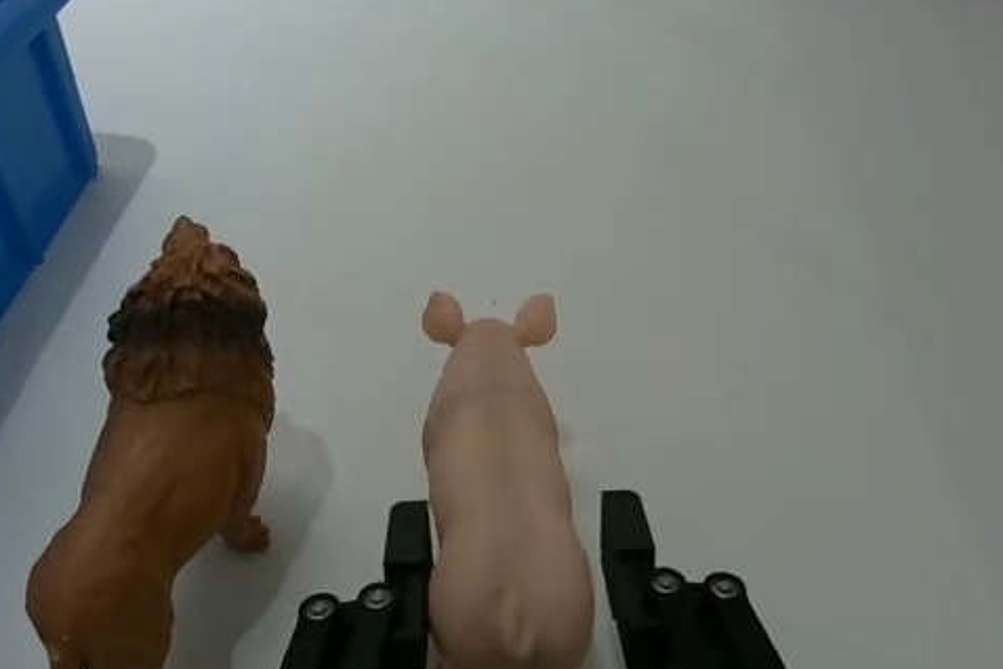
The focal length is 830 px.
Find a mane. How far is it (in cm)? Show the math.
Location: (186, 329)
Endpoints: (116, 312), (265, 336)
Size in pixels = √((265 − 116)² + (336 − 312)²) = 151 px
Physical size ≈ 2.9 cm
Depth = focal length × physical size ÷ size in pixels = 830 × 2.9 ÷ 151 = 15.9 cm
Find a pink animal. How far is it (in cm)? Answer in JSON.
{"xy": [512, 588], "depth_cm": 14.9}
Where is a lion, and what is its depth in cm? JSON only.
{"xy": [181, 451], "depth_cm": 15.4}
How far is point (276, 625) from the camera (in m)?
0.183
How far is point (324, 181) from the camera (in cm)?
30.6
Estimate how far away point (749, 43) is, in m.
0.397
